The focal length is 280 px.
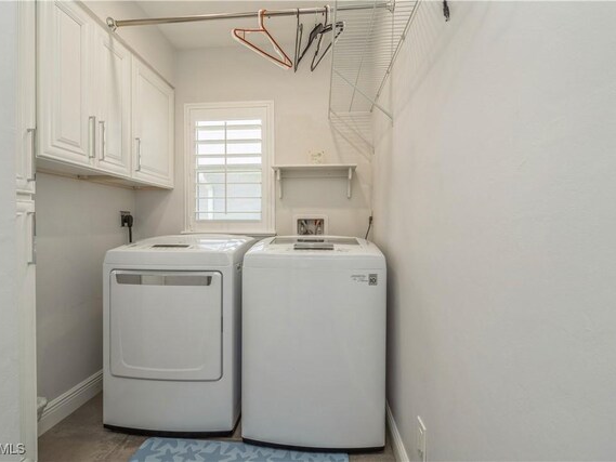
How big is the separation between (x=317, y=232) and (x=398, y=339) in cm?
110

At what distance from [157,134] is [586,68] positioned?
2295 millimetres

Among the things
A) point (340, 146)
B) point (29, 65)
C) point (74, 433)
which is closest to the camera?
point (29, 65)

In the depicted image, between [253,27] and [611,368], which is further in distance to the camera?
[253,27]

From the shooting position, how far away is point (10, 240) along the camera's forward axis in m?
0.54

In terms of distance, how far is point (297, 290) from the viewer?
134cm

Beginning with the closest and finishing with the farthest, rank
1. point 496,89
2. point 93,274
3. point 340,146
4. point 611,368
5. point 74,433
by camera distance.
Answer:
point 611,368
point 496,89
point 74,433
point 93,274
point 340,146

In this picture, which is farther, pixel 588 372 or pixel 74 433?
pixel 74 433

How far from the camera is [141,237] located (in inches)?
88.9

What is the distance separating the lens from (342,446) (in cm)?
135

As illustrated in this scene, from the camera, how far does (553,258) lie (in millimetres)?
477

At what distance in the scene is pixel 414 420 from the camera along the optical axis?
1150 mm

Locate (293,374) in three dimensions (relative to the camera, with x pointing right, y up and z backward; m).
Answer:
(-0.07, -0.70, -1.35)

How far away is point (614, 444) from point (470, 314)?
338 mm

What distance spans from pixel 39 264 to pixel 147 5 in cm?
182

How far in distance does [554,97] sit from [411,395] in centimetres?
115

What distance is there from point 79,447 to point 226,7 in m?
2.79

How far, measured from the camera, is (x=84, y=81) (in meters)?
1.37

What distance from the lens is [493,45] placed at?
627mm

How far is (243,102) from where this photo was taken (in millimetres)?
2264

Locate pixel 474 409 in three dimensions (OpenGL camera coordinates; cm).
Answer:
(41, -45, -71)

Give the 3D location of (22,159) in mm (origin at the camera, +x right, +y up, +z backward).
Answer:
(-1147, 286, -1057)

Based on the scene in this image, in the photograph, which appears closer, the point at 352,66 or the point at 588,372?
the point at 588,372
